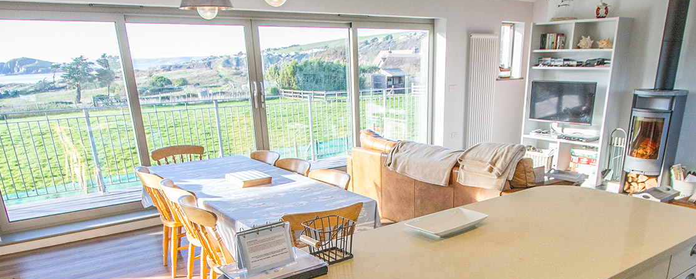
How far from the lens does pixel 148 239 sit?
11.9ft

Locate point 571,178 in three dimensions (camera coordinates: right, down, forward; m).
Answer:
(1.61, 0.28, 2.93)

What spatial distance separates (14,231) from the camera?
3.56 metres

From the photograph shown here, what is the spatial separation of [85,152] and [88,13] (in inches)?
51.9

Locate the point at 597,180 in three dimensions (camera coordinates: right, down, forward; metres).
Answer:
(2.96, 0.49, 4.82)

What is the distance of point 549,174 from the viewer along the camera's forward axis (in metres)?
3.11

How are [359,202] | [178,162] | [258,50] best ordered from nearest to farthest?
1. [359,202]
2. [178,162]
3. [258,50]

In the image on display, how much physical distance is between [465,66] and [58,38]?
471 centimetres

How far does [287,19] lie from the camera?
445cm

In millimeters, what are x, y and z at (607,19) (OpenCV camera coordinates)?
(2826, -1307, 4428)

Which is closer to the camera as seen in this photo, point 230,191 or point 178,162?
point 230,191

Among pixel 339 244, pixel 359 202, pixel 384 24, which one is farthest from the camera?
pixel 384 24

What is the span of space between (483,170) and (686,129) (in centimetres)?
313

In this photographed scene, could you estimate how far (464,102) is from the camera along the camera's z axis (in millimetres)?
5869

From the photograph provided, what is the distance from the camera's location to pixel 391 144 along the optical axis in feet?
12.0

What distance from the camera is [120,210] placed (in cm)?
391

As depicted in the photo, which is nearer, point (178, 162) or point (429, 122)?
point (178, 162)

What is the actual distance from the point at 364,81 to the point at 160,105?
245cm

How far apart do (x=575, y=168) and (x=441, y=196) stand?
2.94 metres

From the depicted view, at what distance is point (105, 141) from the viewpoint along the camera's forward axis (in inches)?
155

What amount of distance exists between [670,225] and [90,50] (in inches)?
168

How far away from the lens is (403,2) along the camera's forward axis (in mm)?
5009

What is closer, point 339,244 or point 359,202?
point 339,244
